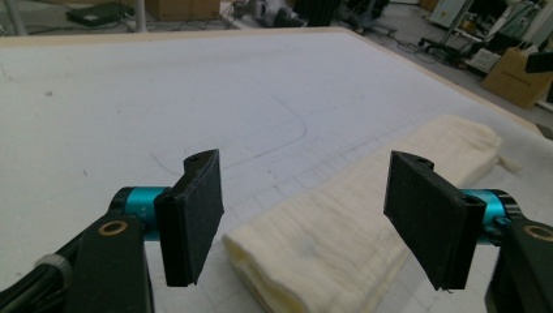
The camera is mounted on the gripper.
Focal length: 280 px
depth from camera for the spot at pixel [365, 281]
In m, please. A rough figure will do. Answer in JSON.
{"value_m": 0.14}

Checking: how far is the spot at pixel [344, 184] from my camera right now (m)? A rough figure will do. Answer in JSON.
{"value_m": 0.20}

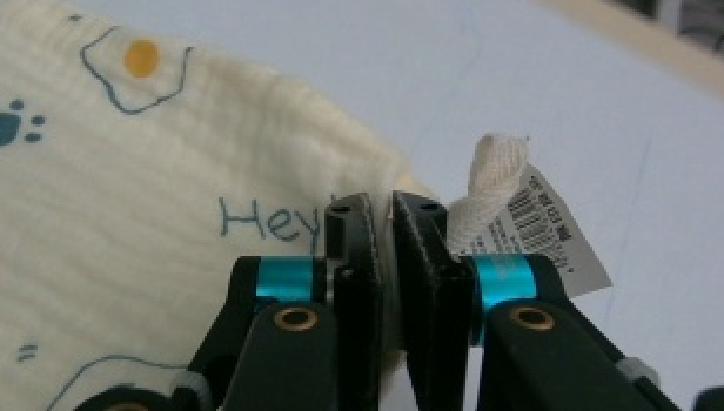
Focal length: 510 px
depth from camera for the spot at pixel [186, 311]
In m, please. A rough figure will do. Answer in JSON.
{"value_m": 0.12}

Checking: how far is the spot at pixel [116, 297] from my camera right now (m)? A rough figure will do. Answer in JSON.
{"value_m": 0.12}

